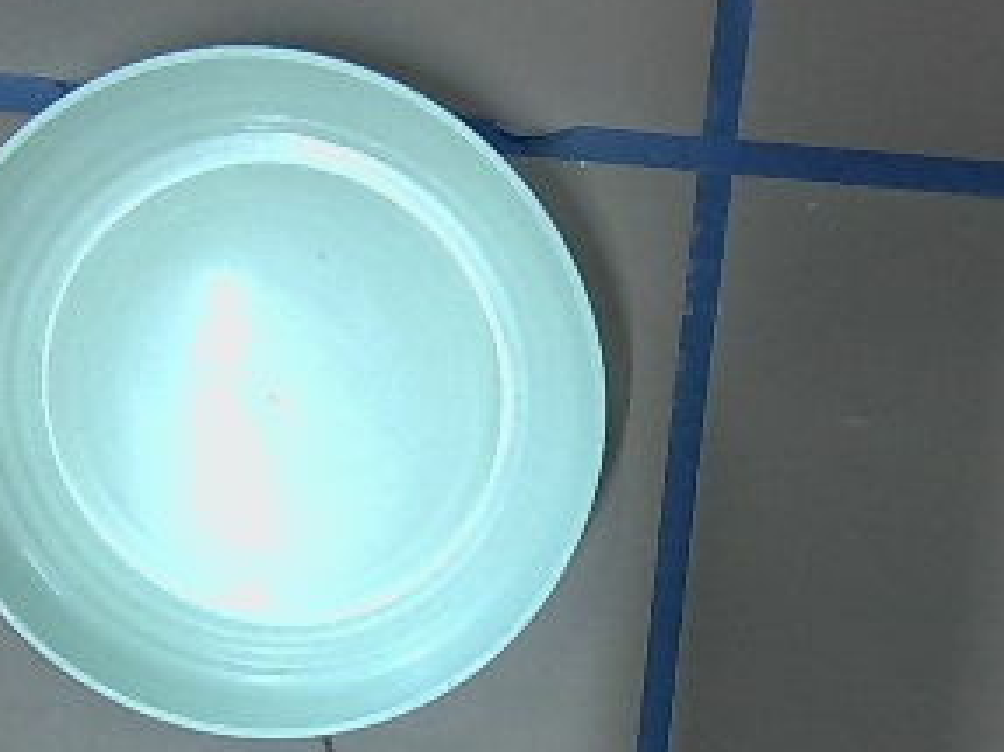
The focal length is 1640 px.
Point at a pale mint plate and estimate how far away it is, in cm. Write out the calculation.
Location: (257, 355)
Opposite edges: (8, 145), (505, 642)
Size in the image = sqrt((505 - 8)^2 + (642 - 145)^2) = 703 px
Real size ≈ 19.5 cm
Depth = focal length * real size / size in the image = 1640 * 19.5 / 703 = 45.5 cm
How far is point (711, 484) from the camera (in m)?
0.491
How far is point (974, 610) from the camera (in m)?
0.500
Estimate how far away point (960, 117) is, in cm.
46.2
